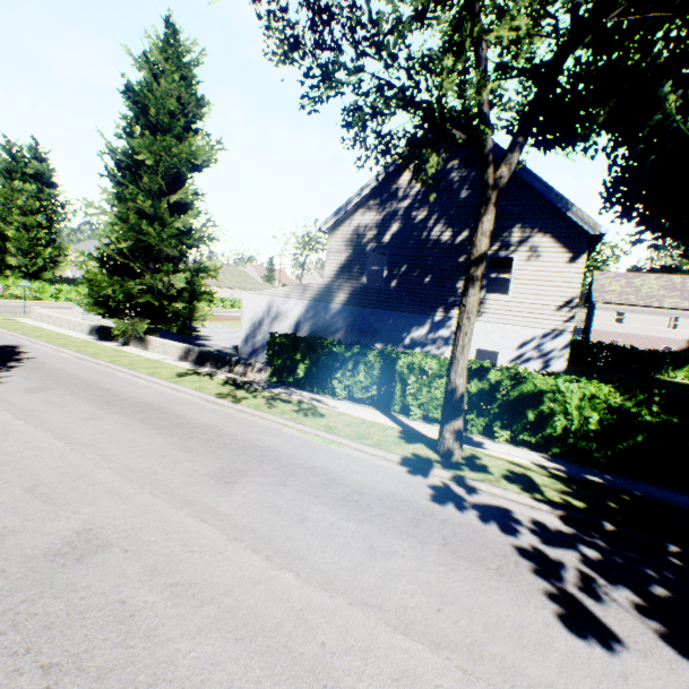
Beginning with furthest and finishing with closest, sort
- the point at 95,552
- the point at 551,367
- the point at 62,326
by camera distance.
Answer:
the point at 62,326 → the point at 551,367 → the point at 95,552

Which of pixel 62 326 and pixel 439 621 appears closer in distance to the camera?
pixel 439 621

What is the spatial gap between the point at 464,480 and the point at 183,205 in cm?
1915

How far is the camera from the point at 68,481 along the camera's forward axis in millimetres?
6437

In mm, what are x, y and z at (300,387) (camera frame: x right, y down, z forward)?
(-1743, 1677, 14258)

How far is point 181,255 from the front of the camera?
63.2 feet

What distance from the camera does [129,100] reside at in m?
17.0

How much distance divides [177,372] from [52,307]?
28.3 metres

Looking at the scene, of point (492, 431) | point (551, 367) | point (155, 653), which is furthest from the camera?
point (551, 367)

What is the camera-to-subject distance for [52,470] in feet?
22.1

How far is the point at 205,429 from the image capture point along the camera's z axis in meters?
9.48

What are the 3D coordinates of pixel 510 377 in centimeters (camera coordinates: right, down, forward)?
(488, 95, 1076)

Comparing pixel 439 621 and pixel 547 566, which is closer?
pixel 439 621

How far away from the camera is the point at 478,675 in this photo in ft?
12.9

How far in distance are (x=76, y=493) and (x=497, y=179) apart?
417 inches

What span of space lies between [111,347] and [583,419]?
19913 mm

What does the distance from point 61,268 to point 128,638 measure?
78888 millimetres

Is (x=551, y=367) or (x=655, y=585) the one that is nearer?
(x=655, y=585)

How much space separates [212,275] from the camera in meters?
19.6

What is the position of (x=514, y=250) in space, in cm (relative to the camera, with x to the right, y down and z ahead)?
(619, -344, 1329)

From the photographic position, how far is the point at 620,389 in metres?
10.1

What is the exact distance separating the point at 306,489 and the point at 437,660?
3.64 m

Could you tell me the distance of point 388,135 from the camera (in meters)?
8.12
